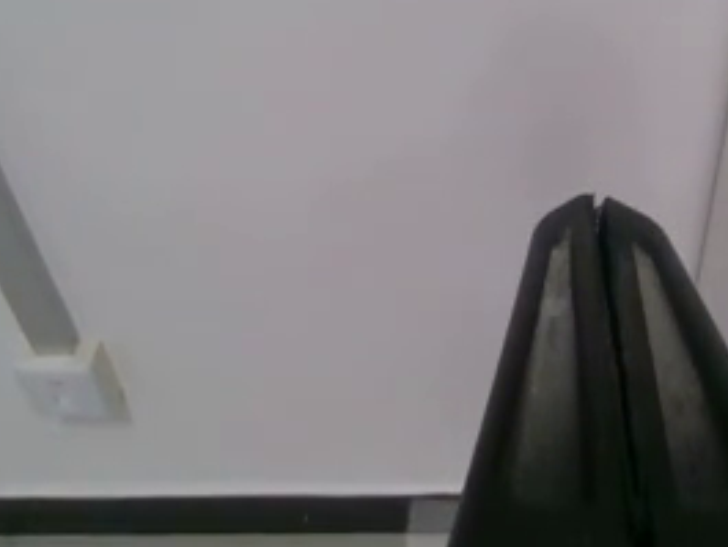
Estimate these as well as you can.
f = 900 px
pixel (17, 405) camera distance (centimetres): 94
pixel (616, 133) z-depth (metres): 0.65
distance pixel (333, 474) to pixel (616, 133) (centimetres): 51
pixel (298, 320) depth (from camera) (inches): 32
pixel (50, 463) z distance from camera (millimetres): 1008
